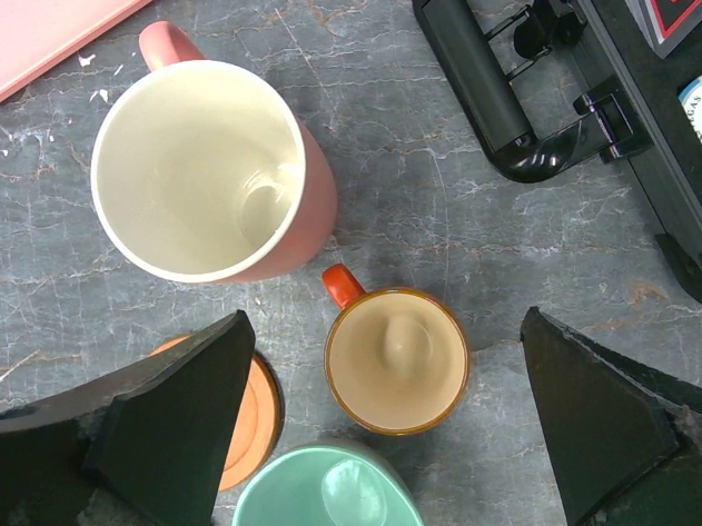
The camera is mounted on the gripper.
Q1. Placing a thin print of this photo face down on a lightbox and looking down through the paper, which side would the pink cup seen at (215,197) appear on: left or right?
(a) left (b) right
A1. (b) right

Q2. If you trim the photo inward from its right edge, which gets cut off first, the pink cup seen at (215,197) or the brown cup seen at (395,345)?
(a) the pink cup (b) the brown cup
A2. (b) the brown cup

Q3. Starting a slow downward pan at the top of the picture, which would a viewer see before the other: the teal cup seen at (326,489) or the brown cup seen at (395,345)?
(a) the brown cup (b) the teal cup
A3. (a) the brown cup

